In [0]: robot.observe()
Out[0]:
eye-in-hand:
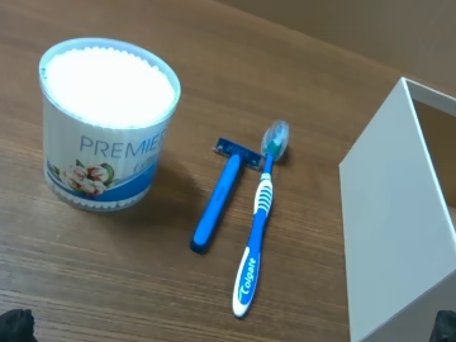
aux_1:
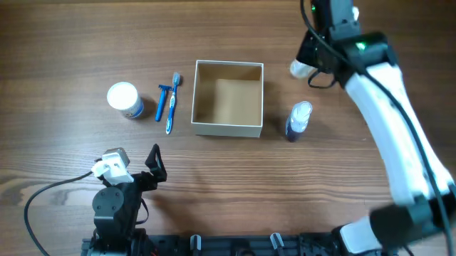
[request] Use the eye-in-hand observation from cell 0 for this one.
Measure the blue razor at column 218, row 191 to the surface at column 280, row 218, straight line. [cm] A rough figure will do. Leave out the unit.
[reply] 6
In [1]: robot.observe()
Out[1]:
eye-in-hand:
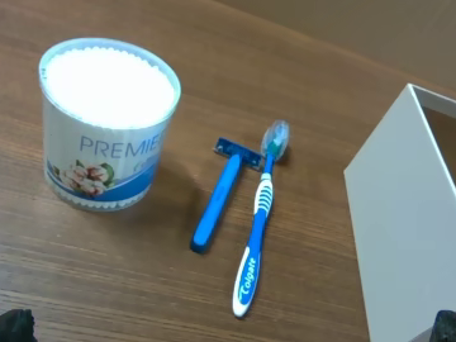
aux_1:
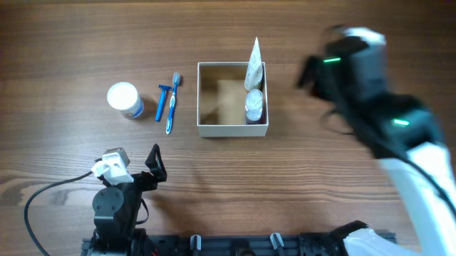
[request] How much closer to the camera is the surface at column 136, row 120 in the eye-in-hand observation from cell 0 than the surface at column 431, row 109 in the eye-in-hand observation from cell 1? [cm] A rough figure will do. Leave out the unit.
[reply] 10
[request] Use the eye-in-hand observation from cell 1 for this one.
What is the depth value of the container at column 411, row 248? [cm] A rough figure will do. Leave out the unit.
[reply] 26
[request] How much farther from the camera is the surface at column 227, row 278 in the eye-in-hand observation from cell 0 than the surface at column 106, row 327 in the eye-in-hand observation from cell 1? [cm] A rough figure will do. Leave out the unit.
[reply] 5
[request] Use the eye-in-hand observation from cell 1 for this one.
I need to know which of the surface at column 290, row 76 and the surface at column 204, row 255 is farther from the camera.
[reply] surface at column 290, row 76
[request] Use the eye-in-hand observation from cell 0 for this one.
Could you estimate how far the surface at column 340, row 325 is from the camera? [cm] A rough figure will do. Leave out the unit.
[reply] 27
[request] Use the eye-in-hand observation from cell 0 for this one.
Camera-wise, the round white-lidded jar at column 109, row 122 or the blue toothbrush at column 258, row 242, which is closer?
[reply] round white-lidded jar
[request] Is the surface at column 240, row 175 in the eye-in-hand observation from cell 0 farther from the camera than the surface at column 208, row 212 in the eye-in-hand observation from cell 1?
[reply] yes
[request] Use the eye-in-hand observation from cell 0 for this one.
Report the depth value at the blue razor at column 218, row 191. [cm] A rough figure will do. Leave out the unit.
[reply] 30
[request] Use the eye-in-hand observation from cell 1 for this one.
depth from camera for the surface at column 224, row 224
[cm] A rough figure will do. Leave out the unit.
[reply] 30
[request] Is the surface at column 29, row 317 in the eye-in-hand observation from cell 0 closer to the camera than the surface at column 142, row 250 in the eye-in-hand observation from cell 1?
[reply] yes
